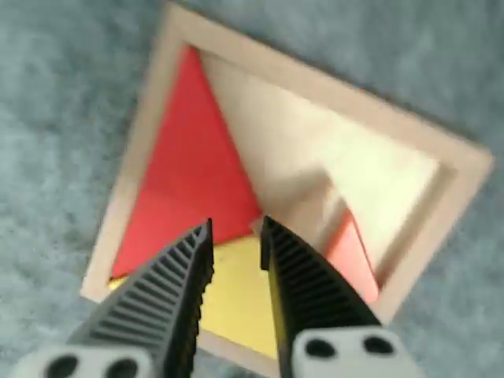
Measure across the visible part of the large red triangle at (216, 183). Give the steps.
Physical span ≈ 4.1 cm
Edge pixels: (149, 161), (256, 197)
Apparent span = √((256 − 149)² + (197 − 161)²) = 113 px
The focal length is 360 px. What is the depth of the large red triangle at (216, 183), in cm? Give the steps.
Depth = focal length × physical span ÷ apparent span = 360 × 4.1 ÷ 113 = 13.1 cm
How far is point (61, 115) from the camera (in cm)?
13.4
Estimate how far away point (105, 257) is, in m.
0.144
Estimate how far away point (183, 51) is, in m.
0.118
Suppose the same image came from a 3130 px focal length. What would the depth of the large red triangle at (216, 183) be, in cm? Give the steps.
Depth = focal length × physical span ÷ apparent span = 3130 × 4.1 ÷ 113 = 113.6 cm
